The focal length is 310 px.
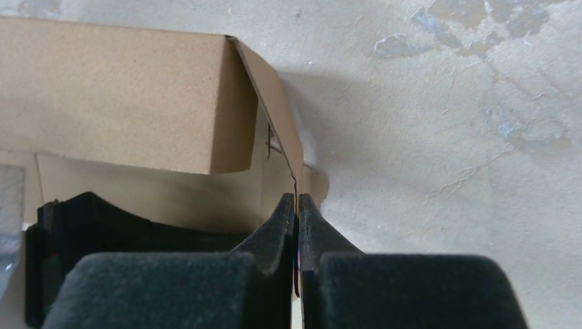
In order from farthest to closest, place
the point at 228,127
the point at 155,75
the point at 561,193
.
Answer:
the point at 561,193
the point at 228,127
the point at 155,75

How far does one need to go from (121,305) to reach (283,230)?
0.218ft

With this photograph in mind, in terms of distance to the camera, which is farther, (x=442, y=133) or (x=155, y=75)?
(x=442, y=133)

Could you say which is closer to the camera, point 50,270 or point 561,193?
point 50,270

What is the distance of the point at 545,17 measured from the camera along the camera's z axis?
0.162 metres

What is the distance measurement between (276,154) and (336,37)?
3.39 inches

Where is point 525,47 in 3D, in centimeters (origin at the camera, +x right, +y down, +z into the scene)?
(13.2, -6.6, 16.7)

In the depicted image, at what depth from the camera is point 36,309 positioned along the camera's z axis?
0.124 metres

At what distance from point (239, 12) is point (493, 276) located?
21.0 cm

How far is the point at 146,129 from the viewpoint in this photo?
122 mm

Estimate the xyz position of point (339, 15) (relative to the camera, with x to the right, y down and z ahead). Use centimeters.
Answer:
(3.0, -9.1, 18.7)

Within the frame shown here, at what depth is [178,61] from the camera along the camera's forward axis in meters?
0.120

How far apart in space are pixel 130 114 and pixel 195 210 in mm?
126

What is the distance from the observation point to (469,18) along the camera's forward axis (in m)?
0.170

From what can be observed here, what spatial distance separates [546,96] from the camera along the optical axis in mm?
170

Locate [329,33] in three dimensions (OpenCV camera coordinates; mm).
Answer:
(24, -81, 191)

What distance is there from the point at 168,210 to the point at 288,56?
0.143 metres

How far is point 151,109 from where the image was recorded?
0.397 ft

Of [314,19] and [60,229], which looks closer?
[60,229]

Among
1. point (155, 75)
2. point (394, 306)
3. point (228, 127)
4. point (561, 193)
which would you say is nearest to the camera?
point (394, 306)

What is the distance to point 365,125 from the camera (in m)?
0.198

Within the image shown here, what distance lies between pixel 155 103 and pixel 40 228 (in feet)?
0.284

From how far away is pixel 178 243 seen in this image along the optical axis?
188mm
